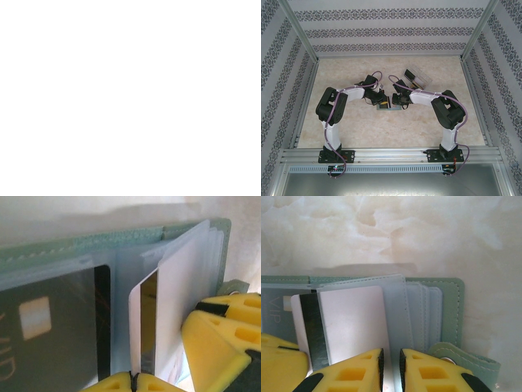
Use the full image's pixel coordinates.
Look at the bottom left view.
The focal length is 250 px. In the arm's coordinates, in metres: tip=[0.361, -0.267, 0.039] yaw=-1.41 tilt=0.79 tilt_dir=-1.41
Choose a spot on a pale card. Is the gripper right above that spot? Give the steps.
Pale card: pixel (182, 289)
Where the gripper would land: (104, 364)
Offset right in the image ≈ 0.038 m
Offset up in the image ≈ 0.025 m
Image right, in the arm's axes = (cos(yaw), sin(yaw)) = (cos(-1.41), sin(-1.41)) = (0.160, -0.987)
Image up, in the arm's axes = (-sin(yaw), cos(yaw)) = (0.987, 0.160)
Move = offset right * image right + offset up * image up = 0.038 * (0.160, -0.987) + 0.025 * (0.987, 0.160) = (0.031, -0.034) m
New position = tip + move = (0.361, -0.267) + (0.031, -0.034) = (0.392, -0.301) m
Length of the move = sqrt(0.031^2 + (-0.034)^2) = 0.046 m
Lined up (within 0.02 m)? 0.046 >= 0.02, so no
